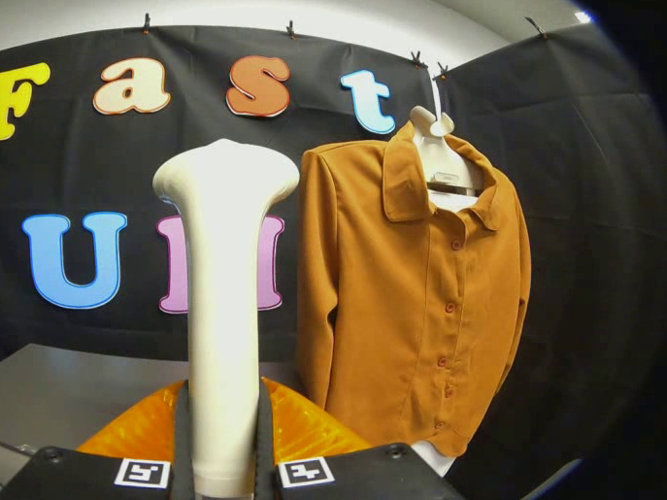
[request] Which is more close to camera, the point at [150, 368] or the point at [212, 184]?
[A] the point at [150, 368] [B] the point at [212, 184]
[reply] [B]
[request] How far back from the lens is the point at [440, 267]?
[A] 79.8 centimetres [B] 44.5 centimetres
[reply] [B]
[request] what depth is the point at [443, 165] at
[A] 47.0 centimetres [B] 94.4 centimetres [C] 189.5 centimetres
[reply] [A]
[request] Quick one: depth of the point at [453, 192]?
[A] 47.3 centimetres [B] 102.7 centimetres
[reply] [A]
[request] Give me the range from the camera to the point at [39, 205].
[A] 120.6 centimetres [B] 59.8 centimetres
[reply] [B]
